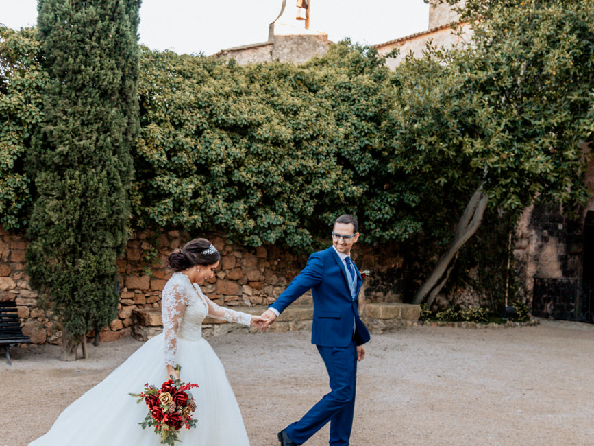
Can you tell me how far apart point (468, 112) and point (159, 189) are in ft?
16.9

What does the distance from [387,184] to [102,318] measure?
6.21 meters

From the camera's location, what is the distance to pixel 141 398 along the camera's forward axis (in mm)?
3423

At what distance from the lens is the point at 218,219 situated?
9959 millimetres

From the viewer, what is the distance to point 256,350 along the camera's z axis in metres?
9.44

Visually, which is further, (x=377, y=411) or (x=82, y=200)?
(x=82, y=200)

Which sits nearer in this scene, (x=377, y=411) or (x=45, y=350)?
(x=377, y=411)

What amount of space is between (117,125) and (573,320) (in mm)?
11312

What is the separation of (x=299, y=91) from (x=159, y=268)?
13.6ft

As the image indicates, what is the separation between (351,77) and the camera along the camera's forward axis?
12.0 meters

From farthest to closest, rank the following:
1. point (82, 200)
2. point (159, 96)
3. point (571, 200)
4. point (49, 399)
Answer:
point (571, 200)
point (159, 96)
point (82, 200)
point (49, 399)

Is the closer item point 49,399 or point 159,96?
point 49,399

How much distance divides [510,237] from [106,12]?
10169 millimetres

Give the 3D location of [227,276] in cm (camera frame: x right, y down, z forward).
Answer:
(-126, 97, 1122)

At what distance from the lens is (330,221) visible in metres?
11.1

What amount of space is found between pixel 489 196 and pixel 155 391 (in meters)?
8.95

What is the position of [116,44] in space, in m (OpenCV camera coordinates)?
(-2.42, -2.39, 8.45)

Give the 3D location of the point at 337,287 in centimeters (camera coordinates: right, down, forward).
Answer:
(27, 44, 433)

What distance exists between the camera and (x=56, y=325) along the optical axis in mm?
8073

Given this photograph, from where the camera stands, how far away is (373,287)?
13.3 m

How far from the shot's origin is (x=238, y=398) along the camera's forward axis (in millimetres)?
6296

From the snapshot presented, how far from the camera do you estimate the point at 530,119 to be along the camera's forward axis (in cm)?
1035

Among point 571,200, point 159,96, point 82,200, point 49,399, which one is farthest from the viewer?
point 571,200
